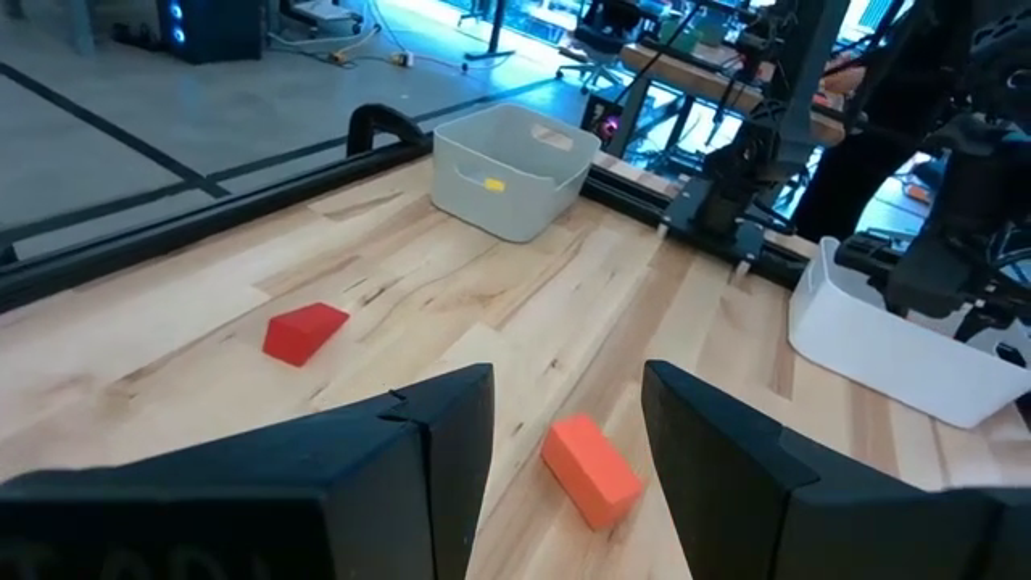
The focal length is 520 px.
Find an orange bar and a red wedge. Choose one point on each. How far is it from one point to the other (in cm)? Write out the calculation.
Orange bar: at (592, 469), depth ≈ 31.0 cm
Red wedge: at (303, 332), depth ≈ 34.9 cm
Gap across the image ≈ 20.4 cm
Depth gap = 34.9 − 31.0 = 3.9 cm
Distance = √(gap across the image² + depth gap²) = √(20.4² + 3.9²) = 20.8 cm
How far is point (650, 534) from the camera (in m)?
0.32
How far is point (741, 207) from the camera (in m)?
0.63
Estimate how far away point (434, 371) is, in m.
0.38
